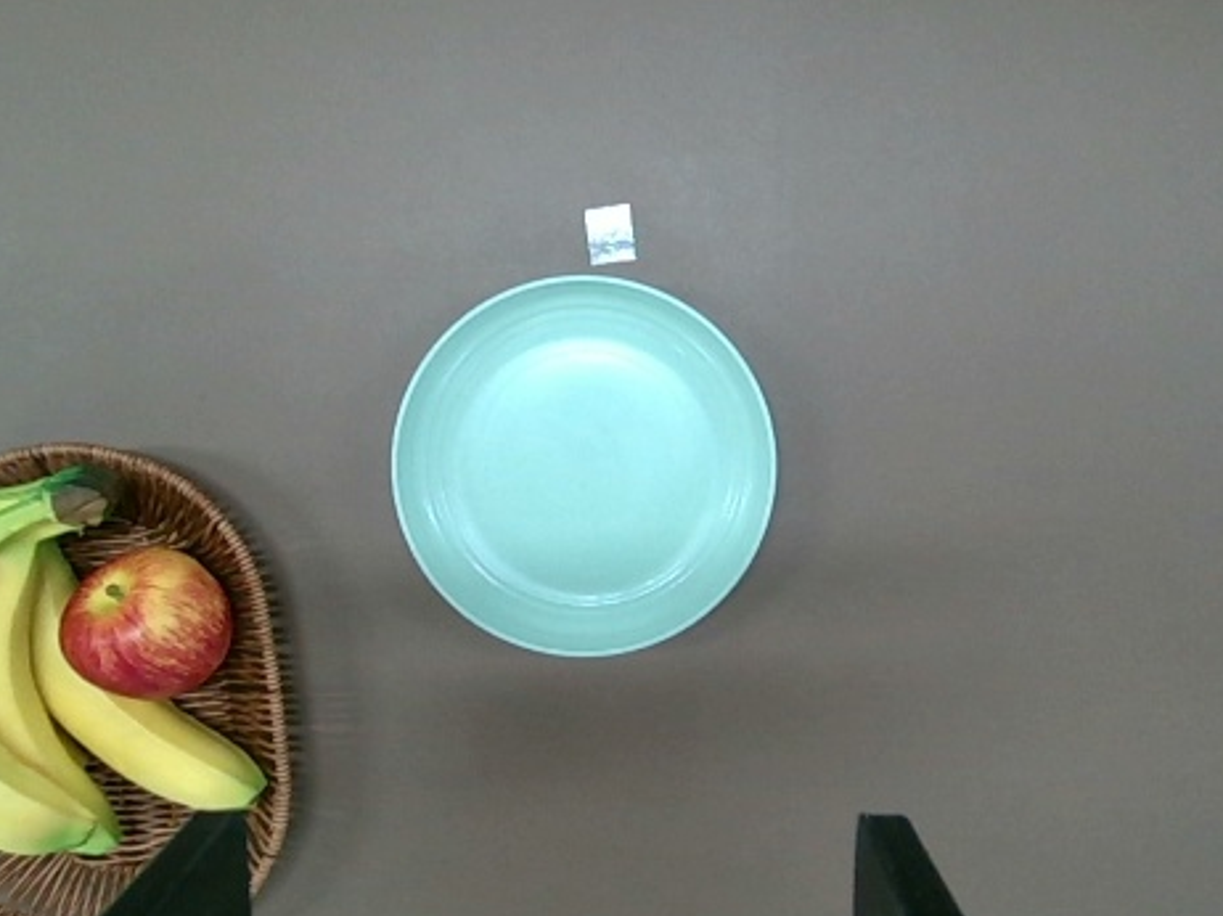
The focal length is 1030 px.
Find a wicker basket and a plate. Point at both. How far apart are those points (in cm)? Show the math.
Wicker basket: at (19, 893), depth ~ 55.9 cm
Plate: at (586, 438), depth ~ 54.8 cm
Gap across the image ~ 40.0 cm
Depth gap = 55.9 - 54.8 = 1.1 cm
Total distance = sqrt(gap across the image**2 + depth gap**2) = sqrt(40.0**2 + 1.1**2) = 40.0 cm
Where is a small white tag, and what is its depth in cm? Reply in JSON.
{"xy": [607, 223], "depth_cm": 54.5}
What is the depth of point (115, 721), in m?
0.515
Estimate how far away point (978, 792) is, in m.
0.565
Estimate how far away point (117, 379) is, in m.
0.557
